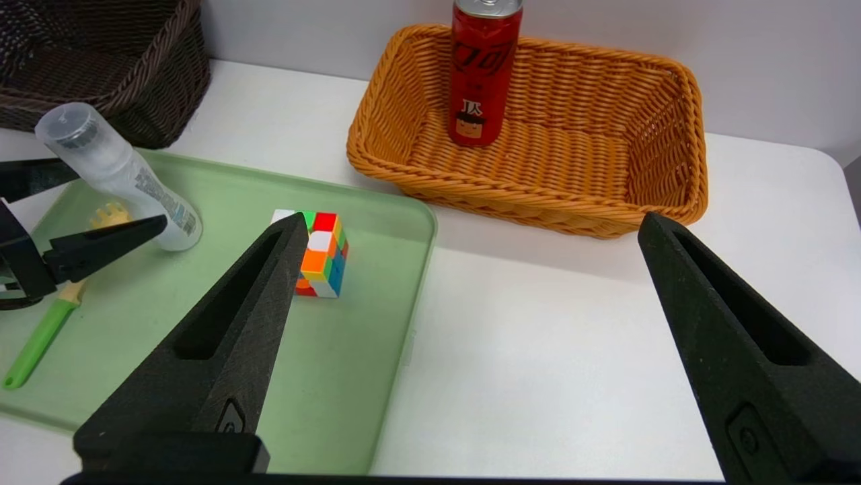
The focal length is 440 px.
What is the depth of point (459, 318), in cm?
38.3
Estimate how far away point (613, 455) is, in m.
0.326
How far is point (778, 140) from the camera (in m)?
0.482
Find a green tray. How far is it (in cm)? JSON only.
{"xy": [345, 334], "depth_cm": 37.5}
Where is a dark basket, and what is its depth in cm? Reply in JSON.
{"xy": [103, 52], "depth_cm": 54.6}
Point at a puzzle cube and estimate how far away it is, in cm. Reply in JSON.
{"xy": [321, 278], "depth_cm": 35.4}
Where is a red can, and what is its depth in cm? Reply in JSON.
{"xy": [485, 25], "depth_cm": 34.2}
